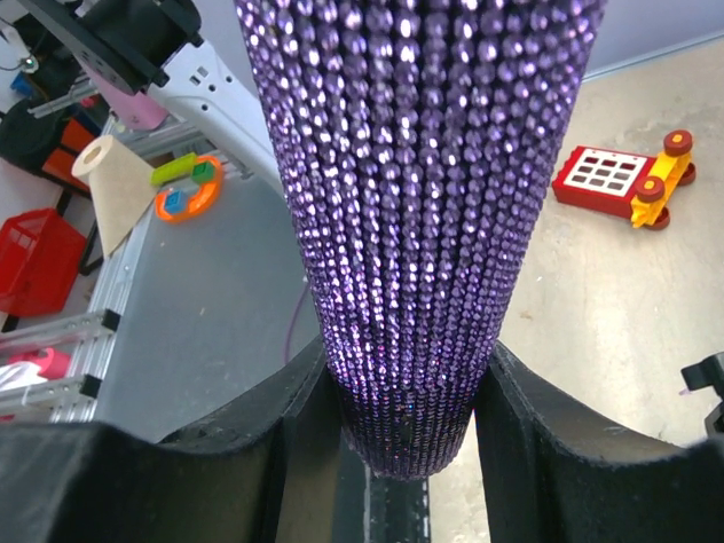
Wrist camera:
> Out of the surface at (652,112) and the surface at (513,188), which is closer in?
The surface at (513,188).
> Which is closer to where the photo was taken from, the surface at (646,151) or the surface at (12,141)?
The surface at (646,151).
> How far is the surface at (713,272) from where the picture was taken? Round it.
46 cm.
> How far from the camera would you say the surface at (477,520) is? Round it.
45 cm.
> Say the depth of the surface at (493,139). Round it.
6 cm.
